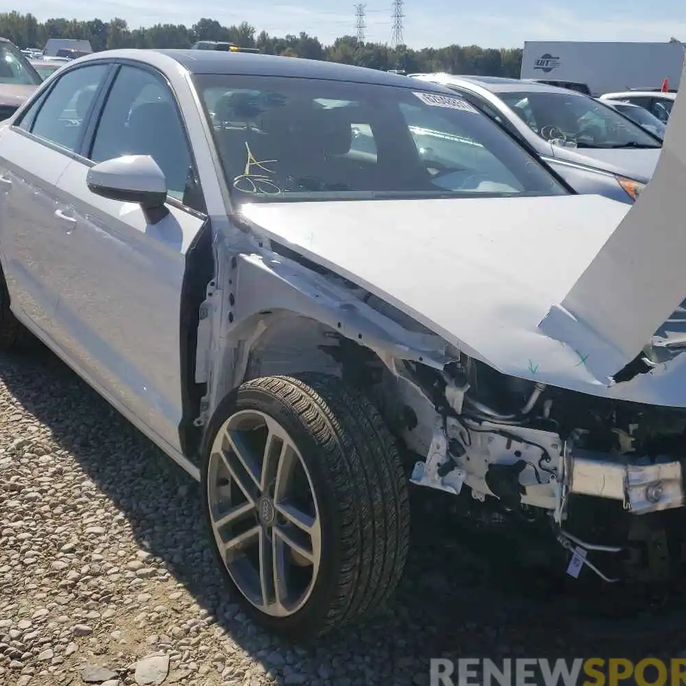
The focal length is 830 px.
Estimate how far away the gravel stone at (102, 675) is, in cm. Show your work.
Endpoints: (81, 674), (118, 674)
Physical size ≈ 10.3 cm
Apparent size = 118 − 81 = 37 px
Distance = focal length × physical size ÷ apparent size = 830 × 10.3 ÷ 37 = 231.1 cm
